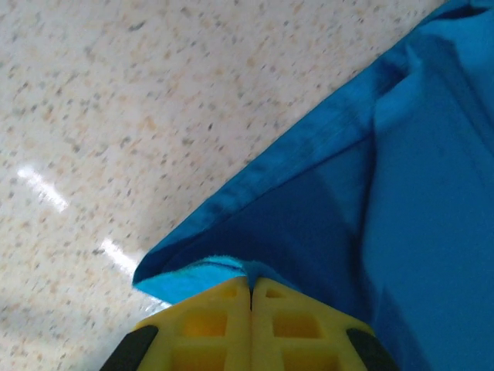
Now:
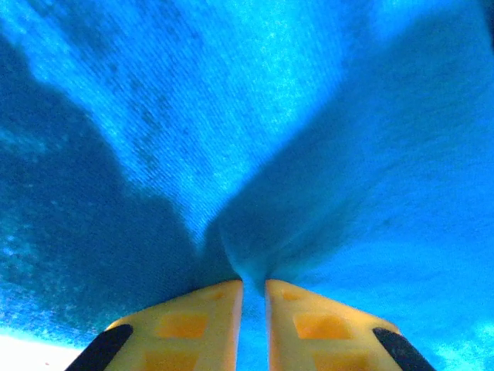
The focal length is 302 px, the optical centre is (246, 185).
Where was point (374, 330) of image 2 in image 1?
on the gripper
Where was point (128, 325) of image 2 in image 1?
on the gripper
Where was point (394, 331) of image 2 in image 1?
on the gripper
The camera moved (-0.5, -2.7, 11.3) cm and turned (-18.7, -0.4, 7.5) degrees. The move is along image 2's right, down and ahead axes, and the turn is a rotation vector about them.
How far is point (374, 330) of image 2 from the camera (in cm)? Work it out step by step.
Match in image 1: it moves with the camera, so can't triangulate
Depth ≈ 6.1 cm
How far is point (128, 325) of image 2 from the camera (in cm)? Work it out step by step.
Match in image 1: it moves with the camera, so can't triangulate
Depth ≈ 6.3 cm
